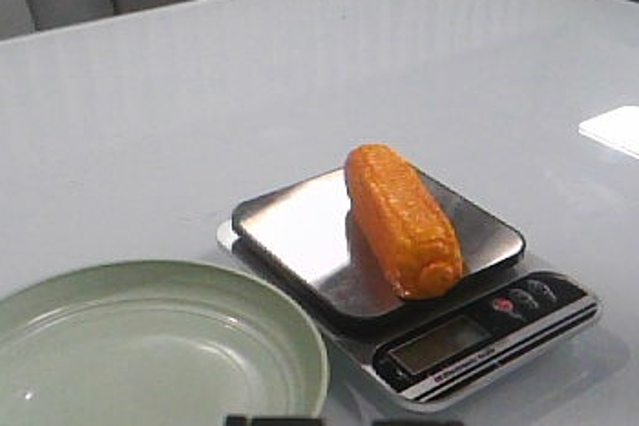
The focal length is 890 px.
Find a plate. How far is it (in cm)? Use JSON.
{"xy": [68, 412], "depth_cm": 44.4}
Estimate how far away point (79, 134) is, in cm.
71.8
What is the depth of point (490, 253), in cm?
51.6
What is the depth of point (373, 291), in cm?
48.1
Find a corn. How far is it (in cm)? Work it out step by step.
Position in the image: (397, 213)
Edge pixels: (366, 238), (435, 201)
Size in pixels = sqrt((435 - 366)^2 + (238 - 201)^2) = 78 px
Actual size: about 4.3 cm
Depth = focal length * actual size / size in pixels = 890 * 4.3 / 78 = 49.1 cm
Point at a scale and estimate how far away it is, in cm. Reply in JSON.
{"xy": [433, 350], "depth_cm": 46.3}
